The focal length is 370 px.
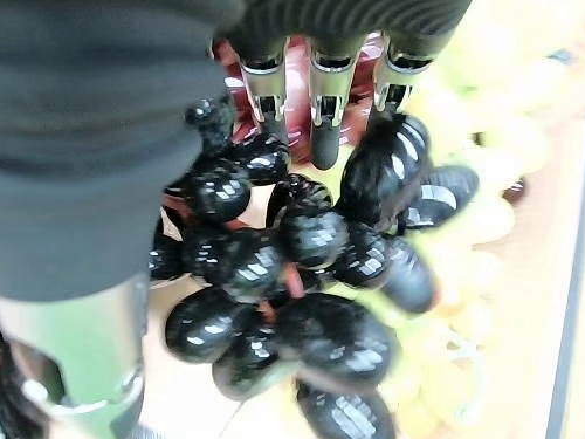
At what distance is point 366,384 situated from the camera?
7.4 centimetres

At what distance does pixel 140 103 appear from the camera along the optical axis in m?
0.036

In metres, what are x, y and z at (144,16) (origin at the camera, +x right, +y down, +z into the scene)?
(-0.012, -0.017, 0.032)

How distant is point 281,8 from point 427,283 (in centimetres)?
10.3

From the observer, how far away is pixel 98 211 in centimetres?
3.9

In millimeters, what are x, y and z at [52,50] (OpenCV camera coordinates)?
(-19, -13, 30)

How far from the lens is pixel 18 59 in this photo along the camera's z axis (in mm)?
29

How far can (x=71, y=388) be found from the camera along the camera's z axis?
0.048 meters

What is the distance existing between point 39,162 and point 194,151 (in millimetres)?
16

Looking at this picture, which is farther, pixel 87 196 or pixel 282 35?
pixel 282 35

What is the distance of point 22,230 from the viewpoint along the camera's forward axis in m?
0.037

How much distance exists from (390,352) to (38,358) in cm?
6.3

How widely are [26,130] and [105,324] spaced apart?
0.025m

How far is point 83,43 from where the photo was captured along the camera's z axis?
3.1 cm

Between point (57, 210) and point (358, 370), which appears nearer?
point (57, 210)

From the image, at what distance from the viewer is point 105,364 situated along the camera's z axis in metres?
0.049
